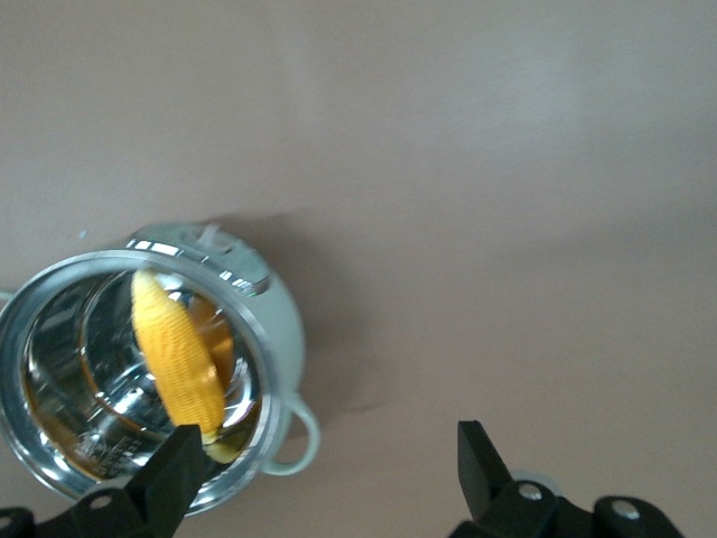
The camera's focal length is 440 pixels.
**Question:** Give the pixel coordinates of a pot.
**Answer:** [280, 326]

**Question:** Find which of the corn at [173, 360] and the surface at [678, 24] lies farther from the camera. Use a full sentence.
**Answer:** For the corn at [173, 360] versus the surface at [678, 24], the deeper object is the surface at [678, 24].

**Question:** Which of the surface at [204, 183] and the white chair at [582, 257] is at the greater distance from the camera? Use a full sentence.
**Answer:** This photo doesn't show any white chair.

